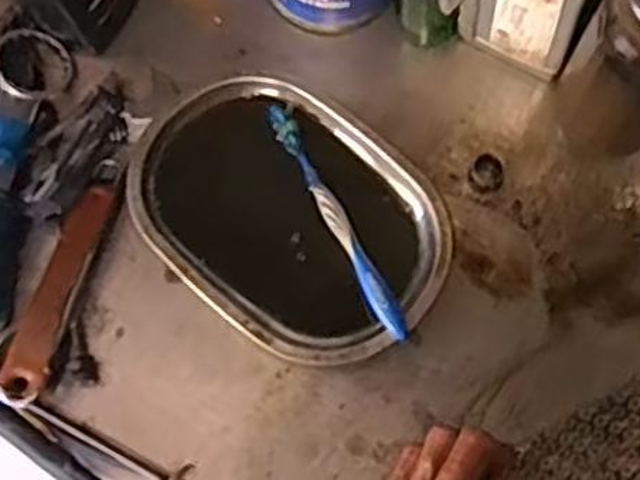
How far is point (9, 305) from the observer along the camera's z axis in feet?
1.975

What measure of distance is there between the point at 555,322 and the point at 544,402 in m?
0.055

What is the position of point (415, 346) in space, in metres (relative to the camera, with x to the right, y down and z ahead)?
(0.063, 0.070, 0.586)

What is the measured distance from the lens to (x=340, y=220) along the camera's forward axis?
0.585m

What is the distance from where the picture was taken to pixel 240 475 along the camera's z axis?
0.558 m

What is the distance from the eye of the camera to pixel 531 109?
2.034 ft

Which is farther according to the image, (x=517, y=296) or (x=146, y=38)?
(x=146, y=38)

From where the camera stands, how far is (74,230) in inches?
23.71

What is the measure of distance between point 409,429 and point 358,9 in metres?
0.292

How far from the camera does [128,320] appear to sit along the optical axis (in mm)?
598

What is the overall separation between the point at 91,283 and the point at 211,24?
0.208m

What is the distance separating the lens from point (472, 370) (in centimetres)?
57.9

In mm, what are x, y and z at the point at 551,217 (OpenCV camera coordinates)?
(160, -16, 604)

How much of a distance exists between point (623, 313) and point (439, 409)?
0.140m

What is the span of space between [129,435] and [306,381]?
11.6 centimetres

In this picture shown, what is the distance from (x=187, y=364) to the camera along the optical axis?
0.585 meters

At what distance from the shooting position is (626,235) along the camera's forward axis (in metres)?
0.595

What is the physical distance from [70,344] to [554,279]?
1.055 ft

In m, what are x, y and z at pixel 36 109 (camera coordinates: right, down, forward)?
(-0.199, -0.091, 0.643)

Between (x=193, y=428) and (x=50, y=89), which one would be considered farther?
(x=50, y=89)
